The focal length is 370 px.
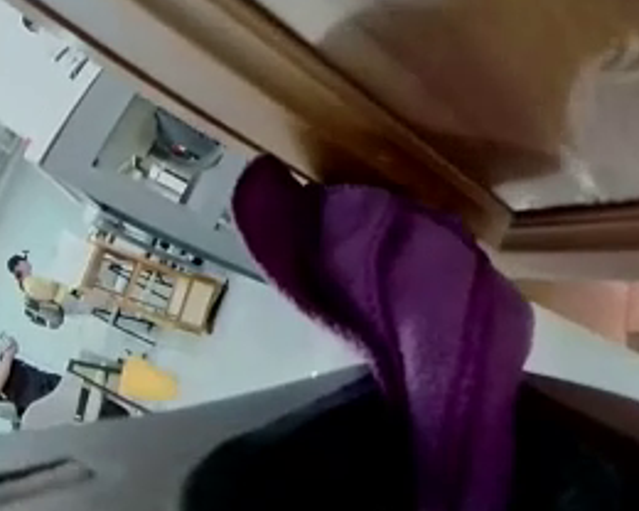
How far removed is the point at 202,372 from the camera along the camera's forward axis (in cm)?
201.9

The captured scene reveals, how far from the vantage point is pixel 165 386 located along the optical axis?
238.4 centimetres

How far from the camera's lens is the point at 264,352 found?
4.671 feet

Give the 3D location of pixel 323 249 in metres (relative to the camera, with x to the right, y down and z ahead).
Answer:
(0.001, -0.002, 0.113)

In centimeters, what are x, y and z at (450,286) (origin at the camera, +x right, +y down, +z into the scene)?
(3.5, 0.9, 9.8)

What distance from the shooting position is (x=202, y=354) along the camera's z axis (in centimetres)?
209.6

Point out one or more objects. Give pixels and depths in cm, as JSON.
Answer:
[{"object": "purple cloth", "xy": [426, 364], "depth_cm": 9.3}]

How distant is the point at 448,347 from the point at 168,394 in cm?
262.3

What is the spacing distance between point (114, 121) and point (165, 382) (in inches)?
81.03

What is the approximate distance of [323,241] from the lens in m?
0.11

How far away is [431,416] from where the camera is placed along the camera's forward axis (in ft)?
0.30

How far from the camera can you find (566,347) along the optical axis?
0.52m

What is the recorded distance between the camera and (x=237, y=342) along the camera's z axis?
169.3 cm

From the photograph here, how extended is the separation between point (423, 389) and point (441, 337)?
0.046 ft
